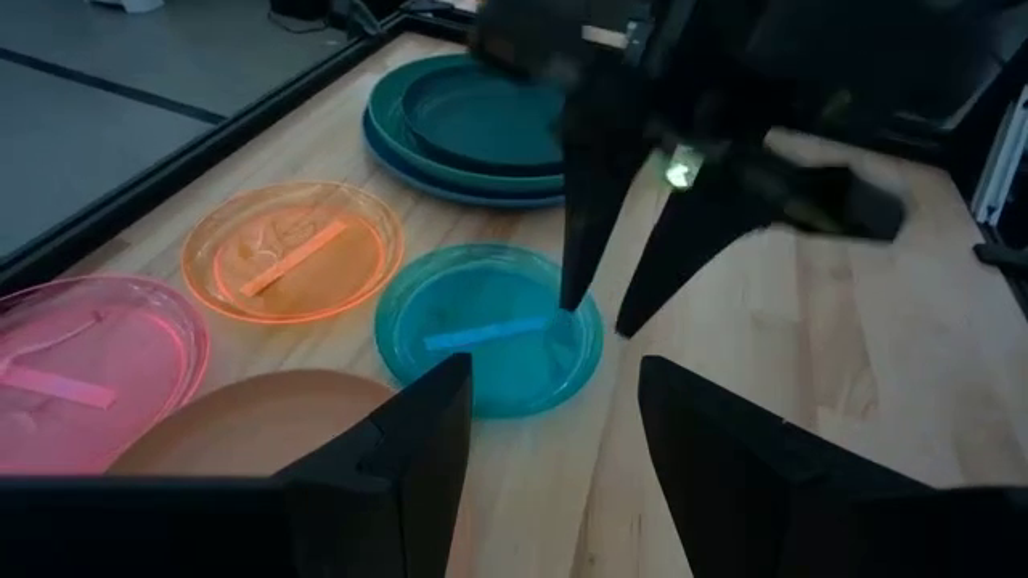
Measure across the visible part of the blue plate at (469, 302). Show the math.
True span: about 16.0 cm
Edge pixels: (376, 330), (601, 330)
Span in pixels = 601 - 376 = 225 px
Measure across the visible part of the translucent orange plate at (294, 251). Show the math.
True span: about 16.1 cm
Edge pixels: (183, 252), (402, 252)
Span in pixels = 402 - 183 = 219 px
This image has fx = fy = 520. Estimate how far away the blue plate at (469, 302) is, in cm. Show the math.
Distance from the camera = focal length * true span / span in pixels = 520 * 16.0 / 225 = 37.0 cm
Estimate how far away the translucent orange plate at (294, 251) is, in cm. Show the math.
Distance from the camera = focal length * true span / span in pixels = 520 * 16.1 / 219 = 38.2 cm
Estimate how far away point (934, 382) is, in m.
0.39
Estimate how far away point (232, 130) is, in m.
0.48
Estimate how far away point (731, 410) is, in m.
0.08
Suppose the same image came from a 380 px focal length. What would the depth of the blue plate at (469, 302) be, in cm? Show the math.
Distance from the camera = focal length * true span / span in pixels = 380 * 16.0 / 225 = 27.0 cm
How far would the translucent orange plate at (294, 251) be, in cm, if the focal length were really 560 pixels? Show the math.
Distance from the camera = focal length * true span / span in pixels = 560 * 16.1 / 219 = 41.2 cm
